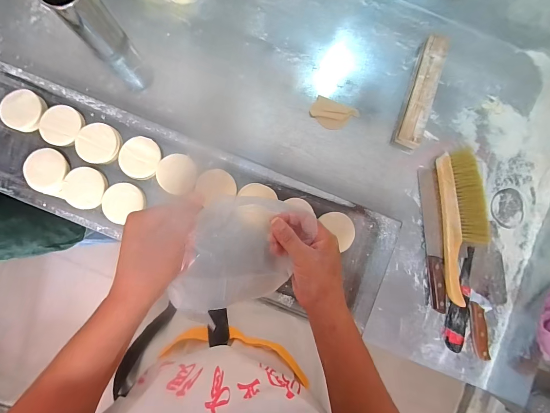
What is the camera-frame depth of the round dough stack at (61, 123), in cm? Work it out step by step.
Edges: (38, 124), (84, 124)
True size across the view ≈ 9.9 cm
Size in the image = 84 - 38 = 46 px
Focal length ≈ 270 px
Depth = focal length * true size / size in the image = 270 * 9.9 / 46 = 58.1 cm
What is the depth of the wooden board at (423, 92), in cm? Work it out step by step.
Edges: (441, 35), (404, 147)
True size across the view ≈ 27.4 cm
Size in the image = sqrt((441 - 404)^2 + (147 - 35)^2) = 118 px
Depth = focal length * true size / size in the image = 270 * 27.4 / 118 = 62.7 cm
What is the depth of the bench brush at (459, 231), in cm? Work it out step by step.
Edges: (452, 151), (465, 307)
True size across the view ≈ 34.9 cm
Size in the image = sqrt((465 - 452)^2 + (307 - 151)^2) = 157 px
Depth = focal length * true size / size in the image = 270 * 34.9 / 157 = 60.0 cm
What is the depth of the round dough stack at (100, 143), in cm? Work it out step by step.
Edges: (74, 143), (121, 143)
True size across the view ≈ 10.2 cm
Size in the image = 121 - 74 = 47 px
Depth = focal length * true size / size in the image = 270 * 10.2 / 47 = 58.6 cm
